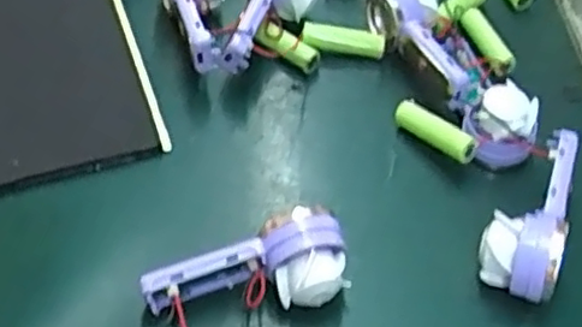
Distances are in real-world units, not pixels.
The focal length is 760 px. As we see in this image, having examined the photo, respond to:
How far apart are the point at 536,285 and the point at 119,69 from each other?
0.345 m

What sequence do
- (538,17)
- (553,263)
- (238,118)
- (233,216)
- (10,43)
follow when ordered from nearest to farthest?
(553,263) → (233,216) → (238,118) → (538,17) → (10,43)

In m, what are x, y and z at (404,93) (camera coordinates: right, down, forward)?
(0.066, -0.041, 0.440)

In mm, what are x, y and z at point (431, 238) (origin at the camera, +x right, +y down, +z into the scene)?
(72, 38, 385)

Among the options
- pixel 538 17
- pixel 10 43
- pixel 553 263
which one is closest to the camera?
pixel 553 263

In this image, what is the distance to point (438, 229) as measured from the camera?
389mm

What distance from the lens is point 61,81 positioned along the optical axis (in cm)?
58.2

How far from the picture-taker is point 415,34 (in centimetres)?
43.7

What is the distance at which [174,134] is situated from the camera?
1.400 ft

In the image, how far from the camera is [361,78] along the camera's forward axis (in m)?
0.456

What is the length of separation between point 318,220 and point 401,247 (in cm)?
6.0

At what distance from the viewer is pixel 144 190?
399mm

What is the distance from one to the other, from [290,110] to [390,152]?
0.208ft

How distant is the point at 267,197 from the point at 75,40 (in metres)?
0.241

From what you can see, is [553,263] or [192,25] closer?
[553,263]

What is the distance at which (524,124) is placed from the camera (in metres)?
0.392

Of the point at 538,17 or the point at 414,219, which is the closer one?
the point at 414,219

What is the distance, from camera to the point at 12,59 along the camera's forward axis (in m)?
0.583

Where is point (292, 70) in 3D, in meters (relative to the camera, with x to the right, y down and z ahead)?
(0.001, -0.055, 0.454)

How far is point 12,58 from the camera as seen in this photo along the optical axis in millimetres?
583

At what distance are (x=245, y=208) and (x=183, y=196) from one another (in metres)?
0.033

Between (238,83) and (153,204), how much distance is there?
3.75 inches

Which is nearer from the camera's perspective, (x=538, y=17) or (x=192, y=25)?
(x=192, y=25)
